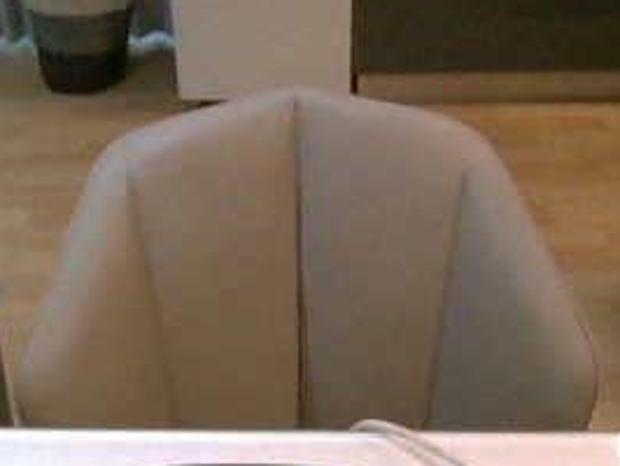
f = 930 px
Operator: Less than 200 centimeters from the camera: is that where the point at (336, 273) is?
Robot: yes
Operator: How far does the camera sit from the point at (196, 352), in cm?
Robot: The point at (196, 352) sits about 85.5 centimeters away.
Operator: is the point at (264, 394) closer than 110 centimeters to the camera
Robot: yes
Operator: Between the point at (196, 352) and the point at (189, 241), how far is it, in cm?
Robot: Close to 10.5 centimeters.
